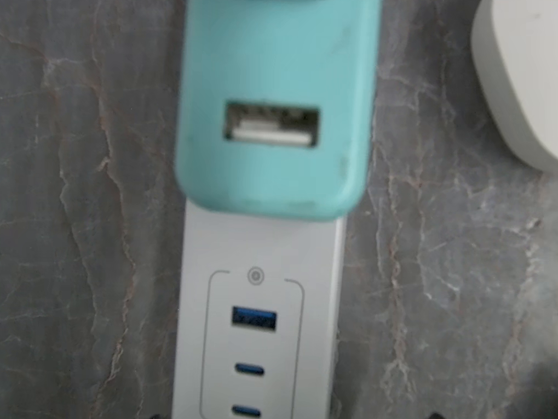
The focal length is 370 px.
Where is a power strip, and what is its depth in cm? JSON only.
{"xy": [260, 267], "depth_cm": 9.6}
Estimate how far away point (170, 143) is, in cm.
13.1
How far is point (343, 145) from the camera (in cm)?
4.7
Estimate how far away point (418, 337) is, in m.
0.121
